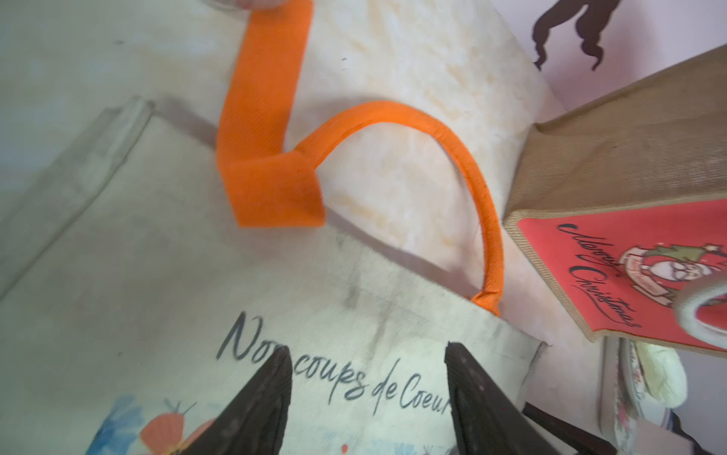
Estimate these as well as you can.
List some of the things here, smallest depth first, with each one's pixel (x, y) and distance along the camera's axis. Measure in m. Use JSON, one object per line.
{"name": "white tote bag", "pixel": [135, 305], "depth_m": 0.116}
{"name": "red christmas gift bag", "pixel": [618, 201], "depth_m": 0.213}

